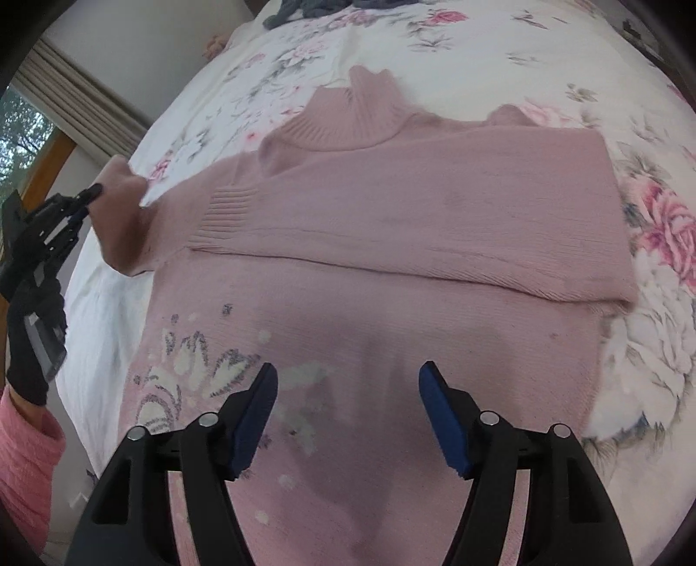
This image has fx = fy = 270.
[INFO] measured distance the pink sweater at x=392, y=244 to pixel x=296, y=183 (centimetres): 12.8
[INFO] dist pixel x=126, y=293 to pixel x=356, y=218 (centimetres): 37.0
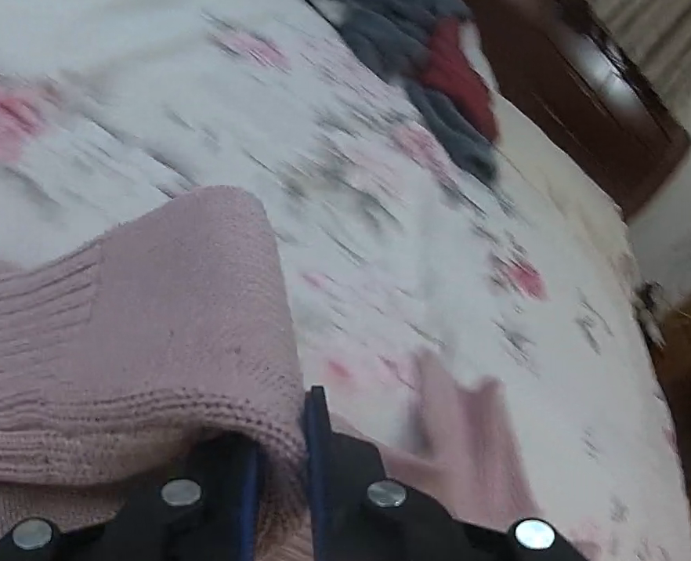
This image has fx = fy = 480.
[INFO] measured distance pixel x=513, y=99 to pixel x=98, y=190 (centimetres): 143.7
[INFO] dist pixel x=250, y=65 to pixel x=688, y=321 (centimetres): 225.1
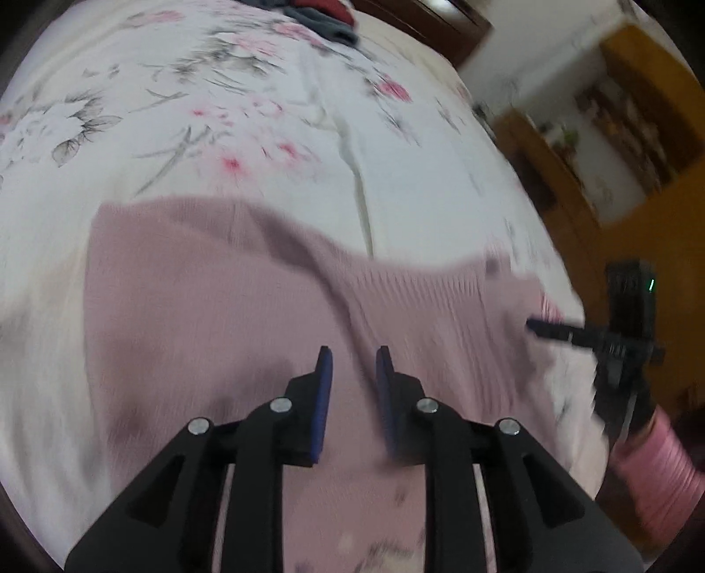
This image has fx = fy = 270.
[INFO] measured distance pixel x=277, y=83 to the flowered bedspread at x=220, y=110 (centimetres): 12.2
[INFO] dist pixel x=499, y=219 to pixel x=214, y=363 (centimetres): 45.6
